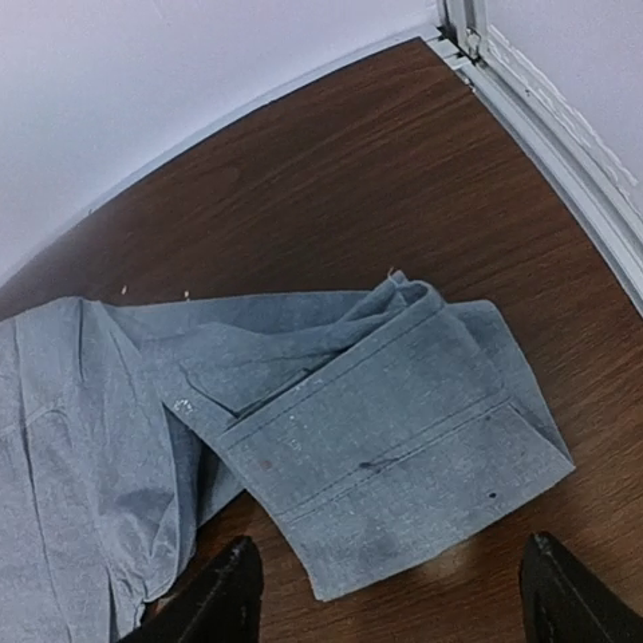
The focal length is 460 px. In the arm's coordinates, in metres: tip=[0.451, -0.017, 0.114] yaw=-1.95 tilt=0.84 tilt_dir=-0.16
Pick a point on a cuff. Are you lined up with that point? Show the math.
Cuff: at (391, 456)
Spot straight below the gripper: (442, 533)
Gap right in the picture ≈ -0.018 m
Gap up in the picture ≈ 0.033 m
Picture right, in the arm's axes = (cos(yaw), sin(yaw)) = (cos(-1.95), sin(-1.95)) = (-0.370, -0.929)
Picture up, in the arm's axes = (-sin(yaw), cos(yaw)) = (0.929, -0.370)
Move = gap right * picture right + gap up * picture up = -0.018 * (-0.370, -0.929) + 0.033 * (0.929, -0.370) = (0.037, 0.005) m
New position = tip + move = (0.451, -0.017) + (0.037, 0.005) = (0.488, -0.012) m
Length of the move = sqrt(0.037^2 + 0.005^2) = 0.037 m
Lined up (within 0.02 m)? 0.037 >= 0.02, so no
